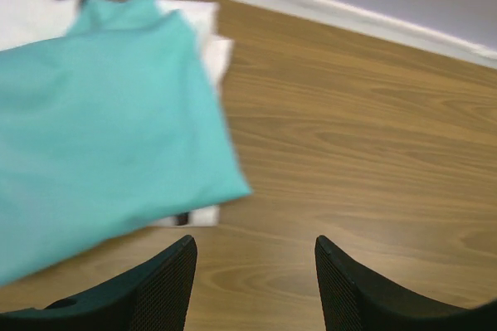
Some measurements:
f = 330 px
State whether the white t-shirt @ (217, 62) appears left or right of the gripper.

left

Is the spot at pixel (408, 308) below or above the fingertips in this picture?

below

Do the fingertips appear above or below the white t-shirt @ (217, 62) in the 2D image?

below

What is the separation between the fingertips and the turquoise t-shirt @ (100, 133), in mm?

182

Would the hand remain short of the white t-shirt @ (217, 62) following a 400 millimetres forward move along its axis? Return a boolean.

false

